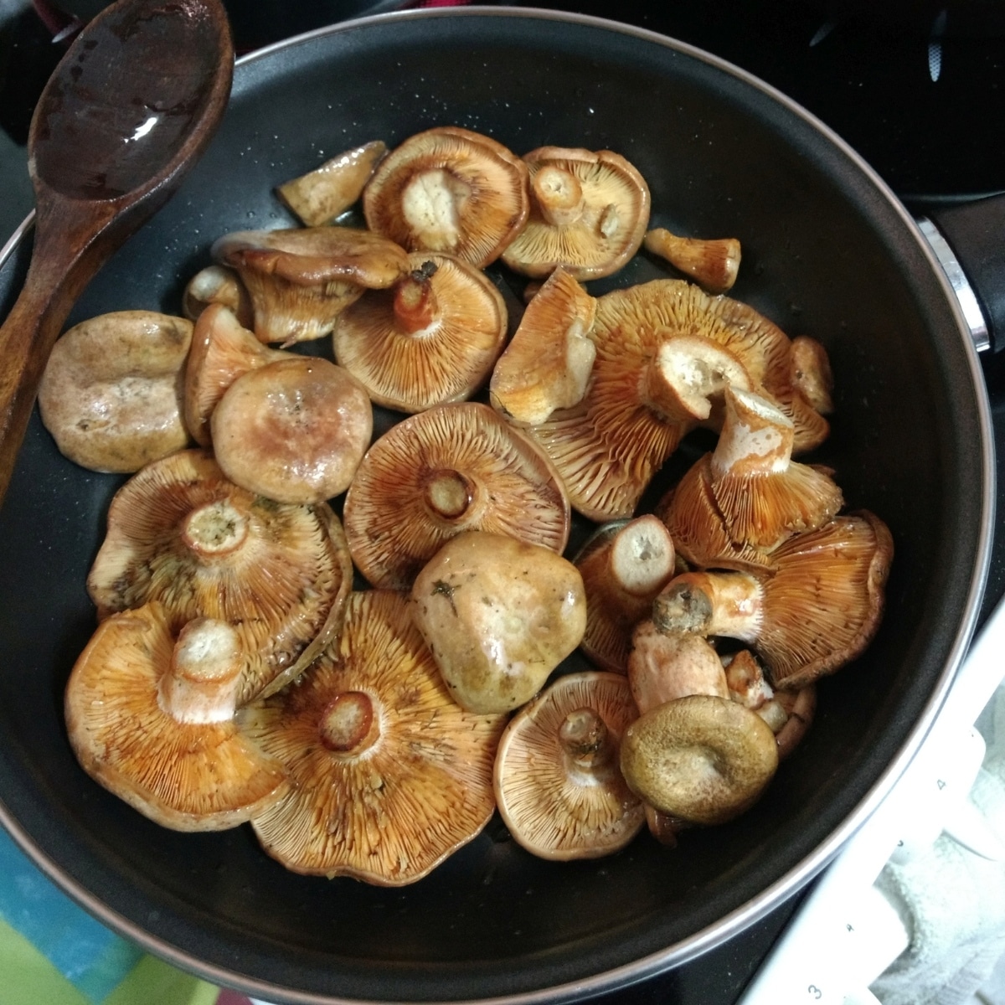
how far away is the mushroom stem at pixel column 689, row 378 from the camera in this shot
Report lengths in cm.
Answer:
Its depth is about 32.8 centimetres.
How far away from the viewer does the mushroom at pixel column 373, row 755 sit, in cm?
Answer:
32.0 centimetres.
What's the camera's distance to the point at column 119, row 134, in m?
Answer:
It's 0.335 metres away.
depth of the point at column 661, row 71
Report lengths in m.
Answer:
The camera is 0.350 metres from the point at column 661, row 71.
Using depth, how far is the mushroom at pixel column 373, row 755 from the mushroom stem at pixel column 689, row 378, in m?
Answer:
About 0.129 metres, straight-line.
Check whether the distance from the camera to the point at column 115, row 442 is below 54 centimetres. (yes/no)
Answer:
yes
